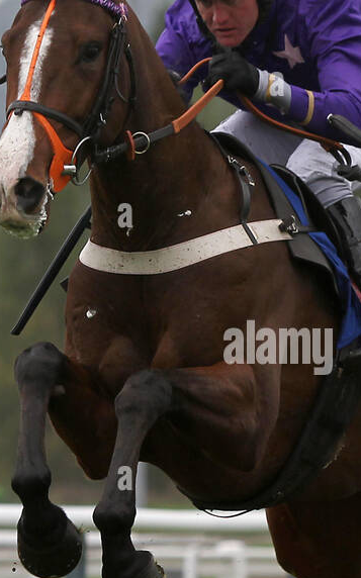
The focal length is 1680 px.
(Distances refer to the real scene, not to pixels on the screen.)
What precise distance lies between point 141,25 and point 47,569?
152 cm

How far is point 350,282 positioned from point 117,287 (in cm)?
81

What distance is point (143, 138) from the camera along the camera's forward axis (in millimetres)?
4445

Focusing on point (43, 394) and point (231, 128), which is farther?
point (231, 128)

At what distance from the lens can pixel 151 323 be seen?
4.51m

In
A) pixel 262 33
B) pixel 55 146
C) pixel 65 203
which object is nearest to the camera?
pixel 55 146

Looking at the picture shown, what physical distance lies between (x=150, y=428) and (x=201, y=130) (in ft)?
3.29

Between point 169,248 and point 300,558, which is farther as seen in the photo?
point 300,558

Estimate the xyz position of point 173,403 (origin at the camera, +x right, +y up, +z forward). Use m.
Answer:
(-0.02, -0.29, 4.18)

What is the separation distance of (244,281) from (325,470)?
0.80 m

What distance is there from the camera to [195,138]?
4.67 meters

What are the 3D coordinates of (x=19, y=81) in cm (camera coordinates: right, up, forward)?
(-39, 50, 412)

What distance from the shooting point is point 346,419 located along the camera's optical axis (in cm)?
488

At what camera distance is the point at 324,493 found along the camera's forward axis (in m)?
5.14

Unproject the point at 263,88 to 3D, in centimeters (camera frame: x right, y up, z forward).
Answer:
(23, 56, 475)

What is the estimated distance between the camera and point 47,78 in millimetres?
4112

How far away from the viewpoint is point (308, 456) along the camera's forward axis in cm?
483

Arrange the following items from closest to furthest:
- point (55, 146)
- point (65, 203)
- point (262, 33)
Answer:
point (55, 146) → point (262, 33) → point (65, 203)

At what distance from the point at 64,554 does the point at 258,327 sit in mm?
832

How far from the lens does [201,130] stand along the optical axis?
4.70 meters

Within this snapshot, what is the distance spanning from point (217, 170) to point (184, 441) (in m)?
0.83

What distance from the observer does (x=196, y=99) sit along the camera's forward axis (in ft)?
15.5

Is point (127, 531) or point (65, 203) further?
point (65, 203)
